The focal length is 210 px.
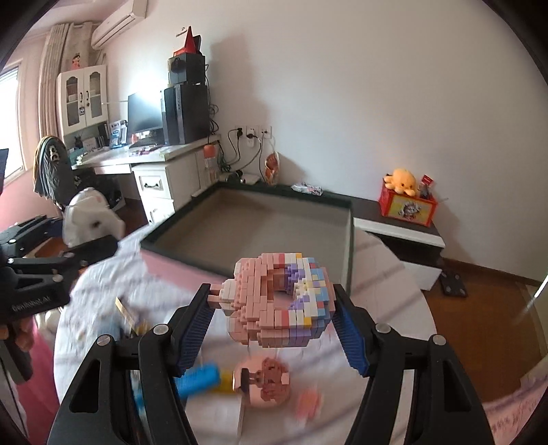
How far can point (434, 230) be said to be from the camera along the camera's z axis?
93.7 cm

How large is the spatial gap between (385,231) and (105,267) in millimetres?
1082

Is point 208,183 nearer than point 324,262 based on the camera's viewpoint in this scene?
No

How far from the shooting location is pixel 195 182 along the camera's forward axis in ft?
3.917

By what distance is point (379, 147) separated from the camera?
3.440 ft

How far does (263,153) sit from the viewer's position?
1.302 m

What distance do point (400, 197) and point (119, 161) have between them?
1.660 meters

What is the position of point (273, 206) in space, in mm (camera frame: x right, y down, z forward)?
(8, -55, 419)

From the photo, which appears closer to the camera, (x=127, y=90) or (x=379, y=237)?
(x=379, y=237)

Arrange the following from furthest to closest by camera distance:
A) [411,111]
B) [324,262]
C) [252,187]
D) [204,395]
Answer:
1. [411,111]
2. [252,187]
3. [324,262]
4. [204,395]

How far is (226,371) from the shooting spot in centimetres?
17.7

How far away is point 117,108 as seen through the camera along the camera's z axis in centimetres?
143.2

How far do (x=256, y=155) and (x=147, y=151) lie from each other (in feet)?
2.290

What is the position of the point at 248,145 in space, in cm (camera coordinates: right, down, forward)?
(-13.8, -58.3, 129.0)

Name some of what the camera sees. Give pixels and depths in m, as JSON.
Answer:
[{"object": "blue cylinder", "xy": [198, 378], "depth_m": 0.142}, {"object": "shallow dark-rimmed tray", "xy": [343, 202], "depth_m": 0.367}, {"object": "cloth-covered table", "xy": [393, 274], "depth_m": 0.282}]

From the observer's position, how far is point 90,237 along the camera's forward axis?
114mm

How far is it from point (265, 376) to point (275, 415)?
0.055 metres

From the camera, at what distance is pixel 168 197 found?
3.401 ft
